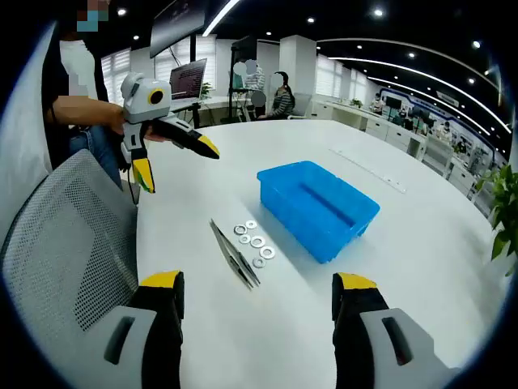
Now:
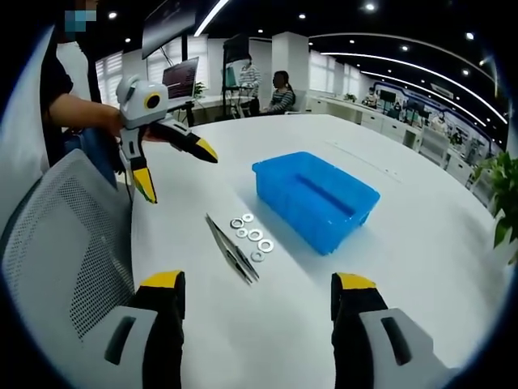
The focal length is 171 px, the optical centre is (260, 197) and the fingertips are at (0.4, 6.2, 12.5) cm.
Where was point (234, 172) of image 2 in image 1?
[239, 179]
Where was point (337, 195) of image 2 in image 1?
[338, 206]
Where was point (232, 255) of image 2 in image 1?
[234, 261]
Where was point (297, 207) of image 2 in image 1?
[299, 216]
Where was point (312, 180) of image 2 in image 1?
[314, 189]
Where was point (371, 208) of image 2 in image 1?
[370, 220]
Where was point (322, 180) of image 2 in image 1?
[325, 190]
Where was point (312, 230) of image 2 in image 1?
[312, 239]
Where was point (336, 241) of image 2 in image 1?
[335, 250]
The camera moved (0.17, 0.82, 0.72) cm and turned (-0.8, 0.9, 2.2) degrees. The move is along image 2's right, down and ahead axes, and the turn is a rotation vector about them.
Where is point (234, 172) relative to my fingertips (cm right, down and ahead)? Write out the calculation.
Match in image 1: (239, 179)
Lens distortion: small
Corrected for the turn = (239, 179) rotated by (0.8, -0.9, -2.2) degrees = (236, 177)
Disparity in y = 177 − 172 = 5 px, too small to triangulate
Depth by eye ≈ 34.4 cm
Right of the camera ≈ -5.3 cm
Down from the camera ≈ -5.2 cm
From the fingertips = (right, down, depth) − fingertips = (-5.3, -5.2, 34.4) − (0.4, 6.2, 12.5) = (-5.7, -11.4, 21.9) cm
Between the fingers? no
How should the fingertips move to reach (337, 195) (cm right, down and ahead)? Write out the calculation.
Match in image 1: (338, 206)
Lens distortion: small
Corrected for the turn = (338, 206) rotated by (0.8, -0.9, -2.2) degrees = (335, 201)
Disparity in y = 201 − 195 = 6 px, too small to triangulate
Depth by eye ≈ 26.7 cm
Right of the camera ≈ 12.9 cm
Down from the camera ≈ -0.3 cm
From the fingertips = (right, down, depth) − fingertips = (12.9, -0.3, 26.7) − (0.4, 6.2, 12.5) = (12.5, -6.5, 14.2) cm
Between the fingers? no
